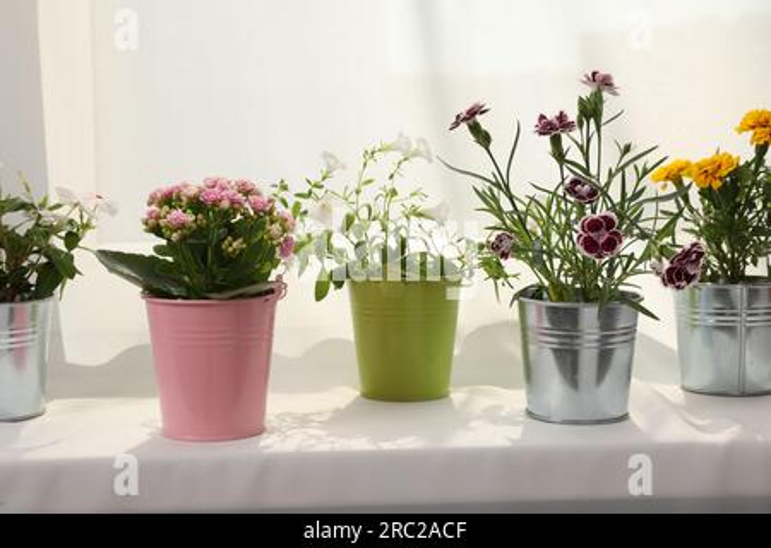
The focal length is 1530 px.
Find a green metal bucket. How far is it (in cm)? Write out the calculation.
Location: (405, 338)
Edge pixels: (398, 281), (412, 399)
Span in the image = sqrt((412 - 398)^2 + (399 - 281)^2) = 119 px
True span ≈ 11.6 cm
Depth = focal length * true span / span in the image = 1530 * 11.6 / 119 = 149.1 cm
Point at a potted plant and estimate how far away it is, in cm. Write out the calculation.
Location: (574, 256)
Edge pixels: (585, 77), (585, 423)
Span in the image = 423 - 77 = 346 px
True span ≈ 31.5 cm
Depth = focal length * true span / span in the image = 1530 * 31.5 / 346 = 139.3 cm
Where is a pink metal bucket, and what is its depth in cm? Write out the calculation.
Location: (213, 365)
Edge pixels: (206, 440), (218, 302)
Span in the image = sqrt((218 - 206)^2 + (440 - 302)^2) = 139 px
True span ≈ 12.2 cm
Depth = focal length * true span / span in the image = 1530 * 12.2 / 139 = 134.3 cm
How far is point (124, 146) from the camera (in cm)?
153.8
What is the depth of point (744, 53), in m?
1.560
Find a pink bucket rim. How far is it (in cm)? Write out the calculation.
Location: (216, 302)
Edge pixels: (146, 302), (285, 293)
Span in the image = sqrt((285 - 146)^2 + (302 - 293)^2) = 139 px
True span ≈ 12.5 cm
Depth = focal length * true span / span in the image = 1530 * 12.5 / 139 = 137.6 cm
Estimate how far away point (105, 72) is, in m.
1.529
